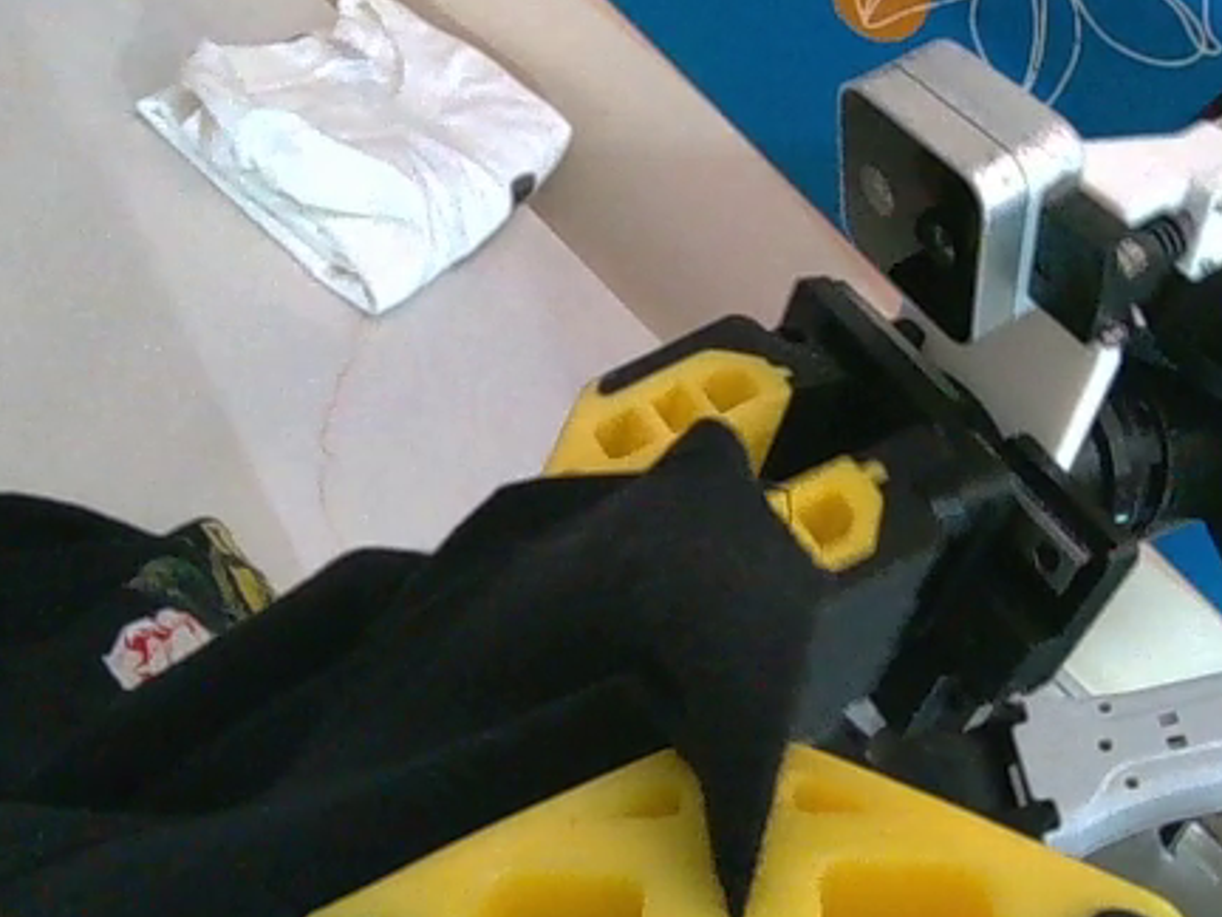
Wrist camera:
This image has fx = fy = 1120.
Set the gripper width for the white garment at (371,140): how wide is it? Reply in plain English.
Best guess: 160 mm.
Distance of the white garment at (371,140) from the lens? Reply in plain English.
Somewhere near 614 mm.
